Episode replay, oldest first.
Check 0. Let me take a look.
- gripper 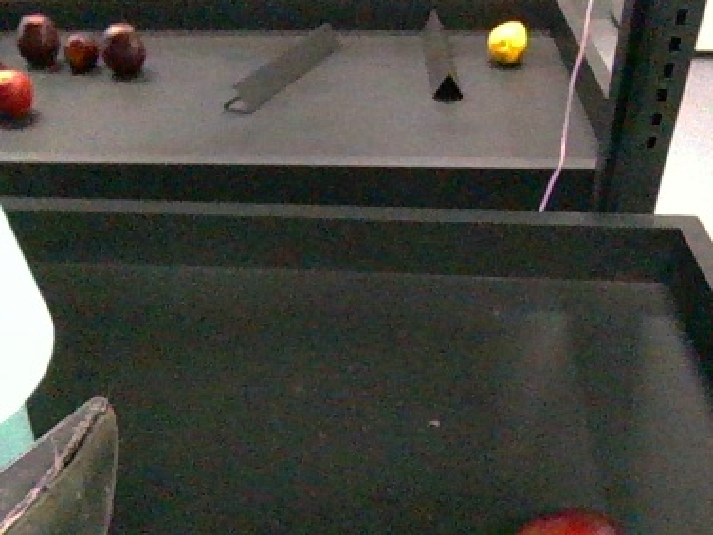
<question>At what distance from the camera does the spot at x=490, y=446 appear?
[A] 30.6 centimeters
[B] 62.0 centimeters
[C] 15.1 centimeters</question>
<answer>B</answer>
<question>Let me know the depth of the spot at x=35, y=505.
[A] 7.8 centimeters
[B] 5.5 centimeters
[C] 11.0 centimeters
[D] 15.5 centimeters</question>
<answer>A</answer>
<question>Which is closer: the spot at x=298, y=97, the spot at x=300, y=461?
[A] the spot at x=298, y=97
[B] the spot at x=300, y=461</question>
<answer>B</answer>
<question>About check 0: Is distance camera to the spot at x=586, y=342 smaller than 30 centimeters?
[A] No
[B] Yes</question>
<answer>A</answer>
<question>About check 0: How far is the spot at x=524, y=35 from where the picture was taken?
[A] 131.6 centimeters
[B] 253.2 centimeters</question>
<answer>A</answer>
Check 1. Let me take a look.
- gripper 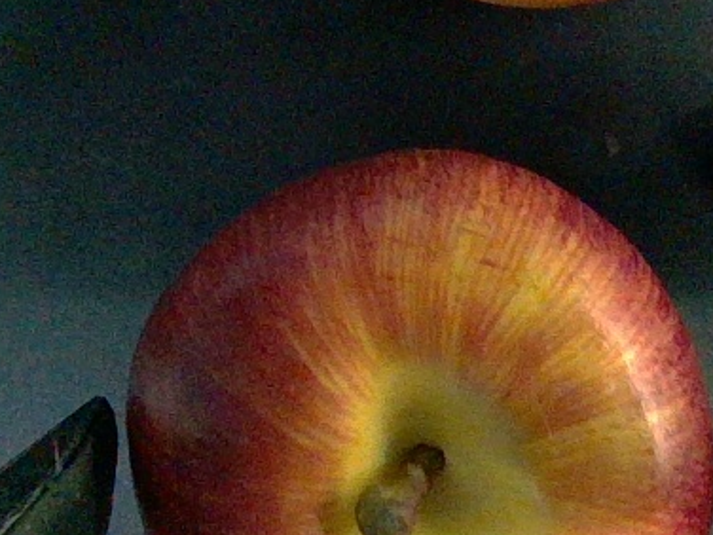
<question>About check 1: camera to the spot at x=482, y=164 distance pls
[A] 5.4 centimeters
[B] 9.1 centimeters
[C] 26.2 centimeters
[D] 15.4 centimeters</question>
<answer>B</answer>
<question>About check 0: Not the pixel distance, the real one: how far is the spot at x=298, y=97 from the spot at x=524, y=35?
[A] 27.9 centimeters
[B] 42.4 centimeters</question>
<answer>B</answer>
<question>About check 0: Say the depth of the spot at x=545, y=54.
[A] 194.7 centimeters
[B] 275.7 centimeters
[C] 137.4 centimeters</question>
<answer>C</answer>
